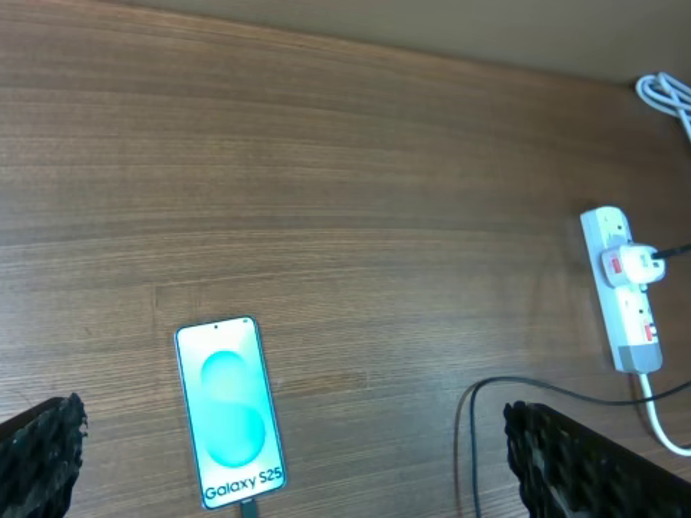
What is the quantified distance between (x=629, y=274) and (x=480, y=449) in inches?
10.71

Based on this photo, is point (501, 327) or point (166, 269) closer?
point (166, 269)

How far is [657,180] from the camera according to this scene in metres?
0.719

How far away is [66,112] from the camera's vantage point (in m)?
0.386

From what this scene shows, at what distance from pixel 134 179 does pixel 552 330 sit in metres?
0.478

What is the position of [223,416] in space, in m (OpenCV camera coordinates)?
(-0.100, 0.129, 0.373)

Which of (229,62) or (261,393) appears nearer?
(261,393)

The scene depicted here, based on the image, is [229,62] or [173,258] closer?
[173,258]

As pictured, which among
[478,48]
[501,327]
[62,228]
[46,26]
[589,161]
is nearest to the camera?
[62,228]

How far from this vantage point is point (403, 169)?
0.526 m

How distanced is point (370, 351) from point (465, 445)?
0.445 ft

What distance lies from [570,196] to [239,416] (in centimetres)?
50.1

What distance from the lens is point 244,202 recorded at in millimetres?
436

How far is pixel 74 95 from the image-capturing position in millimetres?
392

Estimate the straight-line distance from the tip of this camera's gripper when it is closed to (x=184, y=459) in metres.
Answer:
0.316

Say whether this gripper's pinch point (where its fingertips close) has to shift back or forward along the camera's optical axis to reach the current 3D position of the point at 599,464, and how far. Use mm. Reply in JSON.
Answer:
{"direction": "back", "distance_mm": 17}

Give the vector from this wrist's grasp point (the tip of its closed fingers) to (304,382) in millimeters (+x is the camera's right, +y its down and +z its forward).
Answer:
(-28, 76, 322)

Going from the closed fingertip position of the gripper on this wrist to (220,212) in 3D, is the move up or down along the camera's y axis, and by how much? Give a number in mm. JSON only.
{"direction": "up", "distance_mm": 77}

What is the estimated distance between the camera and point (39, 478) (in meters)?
0.079

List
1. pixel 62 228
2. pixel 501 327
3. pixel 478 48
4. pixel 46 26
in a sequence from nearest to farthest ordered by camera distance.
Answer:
pixel 62 228, pixel 46 26, pixel 501 327, pixel 478 48

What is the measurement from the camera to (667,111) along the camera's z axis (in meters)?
0.771

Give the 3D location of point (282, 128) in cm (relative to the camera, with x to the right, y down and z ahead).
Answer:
(-6.5, -13.3, 47.3)

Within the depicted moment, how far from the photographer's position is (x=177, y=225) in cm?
40.4

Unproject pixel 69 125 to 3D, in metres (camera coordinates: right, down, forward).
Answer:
(-0.240, -0.116, 0.384)

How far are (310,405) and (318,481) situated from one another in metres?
0.064

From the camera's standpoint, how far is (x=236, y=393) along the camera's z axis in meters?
0.381
